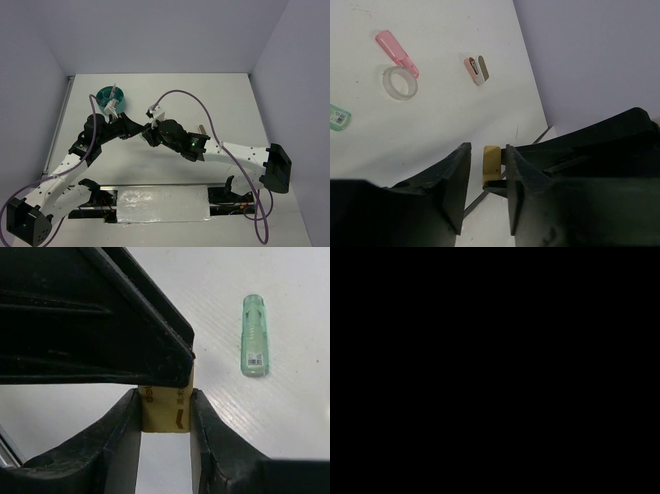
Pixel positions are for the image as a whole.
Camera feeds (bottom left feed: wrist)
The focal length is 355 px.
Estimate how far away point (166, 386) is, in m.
0.127
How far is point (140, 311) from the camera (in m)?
0.116
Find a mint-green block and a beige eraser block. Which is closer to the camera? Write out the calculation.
Mint-green block: pixel (255, 336), depth ≈ 35.1 cm
Beige eraser block: pixel (167, 408), depth ≈ 14.1 cm
Comparison: 14.1 < 35.1
Answer: beige eraser block
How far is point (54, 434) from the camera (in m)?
0.371
